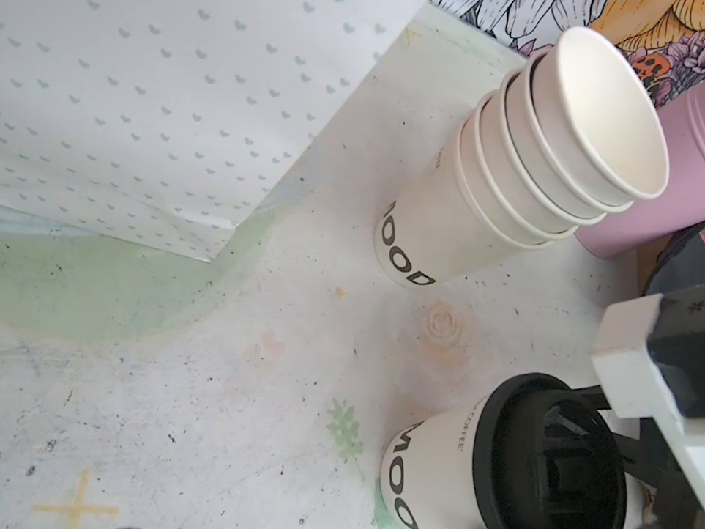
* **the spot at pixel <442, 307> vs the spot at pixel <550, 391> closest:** spot at pixel <550, 391>
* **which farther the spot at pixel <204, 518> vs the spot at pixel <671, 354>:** spot at pixel <204, 518>
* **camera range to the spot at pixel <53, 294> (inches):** 9.6
